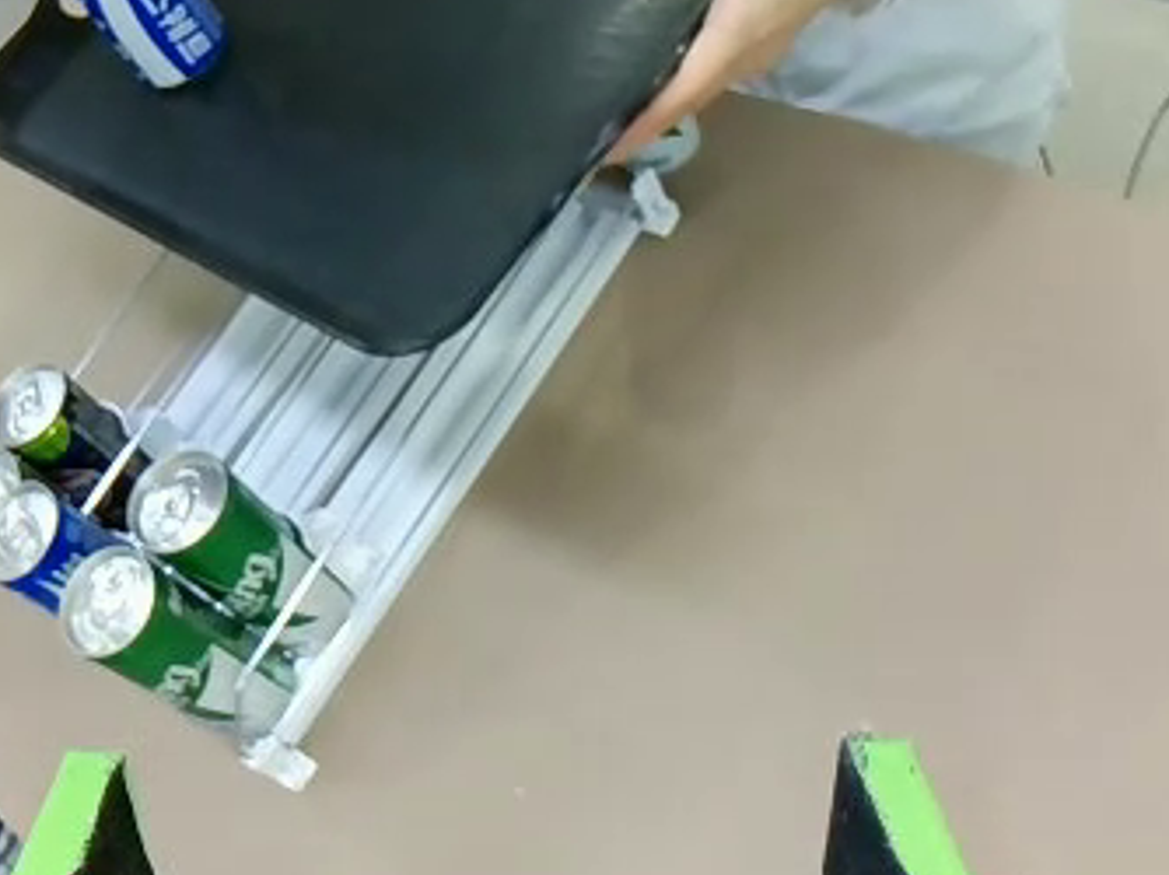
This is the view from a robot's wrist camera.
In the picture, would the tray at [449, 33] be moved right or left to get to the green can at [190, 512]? Left.
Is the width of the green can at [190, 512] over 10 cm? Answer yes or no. No.
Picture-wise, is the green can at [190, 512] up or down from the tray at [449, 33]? Down.
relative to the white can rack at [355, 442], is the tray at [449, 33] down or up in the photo Up.
